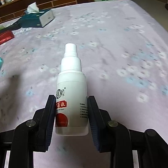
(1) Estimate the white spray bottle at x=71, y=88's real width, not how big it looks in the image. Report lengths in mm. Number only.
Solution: 29
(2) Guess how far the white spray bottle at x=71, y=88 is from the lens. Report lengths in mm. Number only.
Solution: 114
